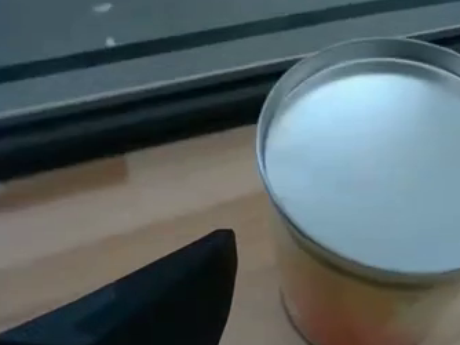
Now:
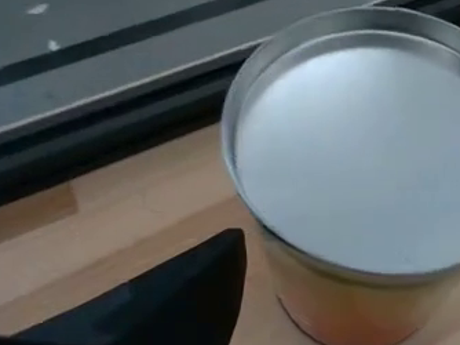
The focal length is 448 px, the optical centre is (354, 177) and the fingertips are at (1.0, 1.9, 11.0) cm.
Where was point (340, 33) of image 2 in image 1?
[374, 59]
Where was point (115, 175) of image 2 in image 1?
[165, 155]
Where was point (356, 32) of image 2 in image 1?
[388, 59]
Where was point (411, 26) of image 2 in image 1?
[437, 60]
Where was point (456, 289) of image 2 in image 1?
[456, 302]
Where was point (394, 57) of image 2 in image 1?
[420, 85]
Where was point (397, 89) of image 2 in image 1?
[419, 113]
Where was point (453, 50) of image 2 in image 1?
out of view
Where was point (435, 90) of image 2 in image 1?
[452, 118]
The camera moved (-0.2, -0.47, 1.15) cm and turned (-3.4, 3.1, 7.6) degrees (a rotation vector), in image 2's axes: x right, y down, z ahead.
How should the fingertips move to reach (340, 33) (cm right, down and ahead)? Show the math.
In image 1: (374, 59)
Lens distortion: small
With the camera's turn undone = (374, 59) rotated by (3.4, -3.1, -7.6) degrees = (332, 30)
Shift in x = 332 - 340 = -8 px, too small to triangulate
Depth ≈ 9.6 cm
Right of the camera = (x - centre x) × depth / focal length = (340 - 354) × 9.6 / 448 = -0.3 cm
Down from the camera = (y - centre y) × depth / focal length = (33 - 177) × 9.6 / 448 = -3.1 cm
Offset = (right, down, depth) - fingertips = (-0.3, -3.1, 9.6) - (1.0, 1.9, 11.0) = (-1.3, -5.0, -1.4) cm
Between the fingers? no
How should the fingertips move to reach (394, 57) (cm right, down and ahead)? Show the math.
In image 1: (420, 85)
Lens distortion: small
With the camera's turn undone = (420, 85) rotated by (3.4, -3.1, -7.6) degrees = (382, 51)
Shift in x = 382 - 394 = -12 px
Pixels from centre = 382 - 354 = 28 px
Depth = (focal length × move right - pixels from centre × move ahead) / shift = (448 × (-0.2) - 28 × 1.15) / (-12) = (-89.6 - 32.2) / (-12) = -121.8 / (-12) = 10.2 cm
Right of the camera = (x - centre x) × depth / focal length = (394 - 354) × 10.2 / 448 = 0.9 cm
Down from the camera = (y - centre y) × depth / focal length = (57 - 177) × 10.2 / 448 = -2.7 cm
Offset = (right, down, depth) - fingertips = (0.9, -2.7, 10.2) - (1.0, 1.9, 11.0) = (-0.1, -4.6, -0.8) cm
Between the fingers? no
